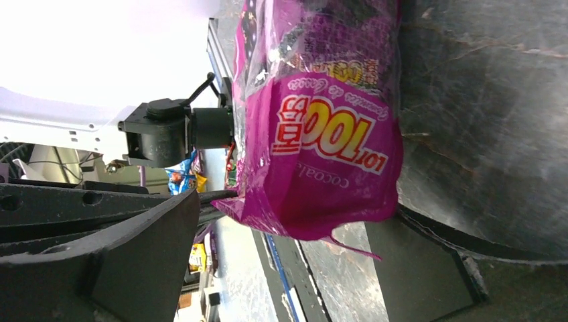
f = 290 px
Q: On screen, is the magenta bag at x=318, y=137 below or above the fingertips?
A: above
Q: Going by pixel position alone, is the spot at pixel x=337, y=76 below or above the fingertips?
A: above
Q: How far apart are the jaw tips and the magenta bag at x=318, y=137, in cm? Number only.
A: 5.7
